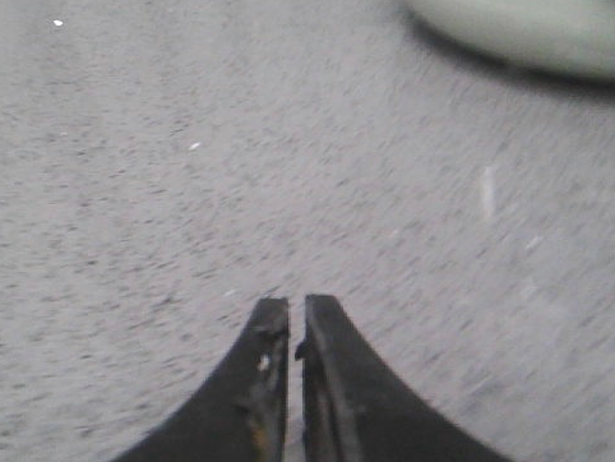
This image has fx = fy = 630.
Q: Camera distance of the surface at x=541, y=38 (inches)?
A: ~11.1 in
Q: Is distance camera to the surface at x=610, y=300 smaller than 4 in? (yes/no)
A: no
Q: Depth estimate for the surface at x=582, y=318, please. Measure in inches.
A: ~7.4 in
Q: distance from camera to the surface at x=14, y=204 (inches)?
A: ~9.5 in
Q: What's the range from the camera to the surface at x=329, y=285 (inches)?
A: ~7.9 in
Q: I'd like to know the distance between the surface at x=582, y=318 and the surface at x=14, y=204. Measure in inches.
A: ~8.0 in
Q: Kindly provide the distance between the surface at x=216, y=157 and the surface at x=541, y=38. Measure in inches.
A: ~6.1 in
